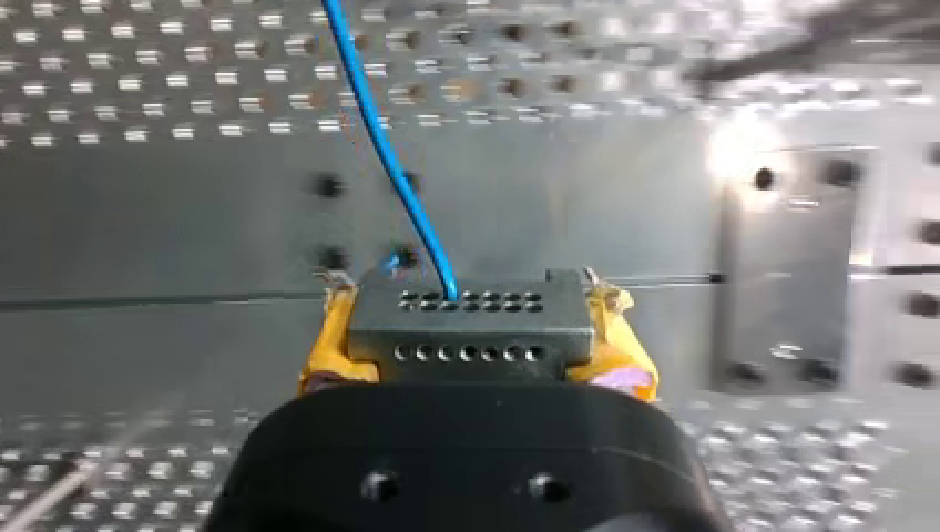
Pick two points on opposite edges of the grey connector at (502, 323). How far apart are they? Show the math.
Physical size ≈ 4.4 cm
Endpoints: (351, 323), (590, 323)
Size in the image = 590 − 351 = 239 px
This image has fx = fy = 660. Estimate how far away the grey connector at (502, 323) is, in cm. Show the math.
Distance from the camera = focal length × physical size ÷ size in the image = 660 × 4.4 ÷ 239 = 12.2 cm
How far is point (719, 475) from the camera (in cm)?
29.2
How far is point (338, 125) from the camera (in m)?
0.266
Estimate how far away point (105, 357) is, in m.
0.295
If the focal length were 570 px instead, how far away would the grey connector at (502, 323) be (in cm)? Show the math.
Distance from the camera = focal length × physical size ÷ size in the image = 570 × 4.4 ÷ 239 = 10.5 cm
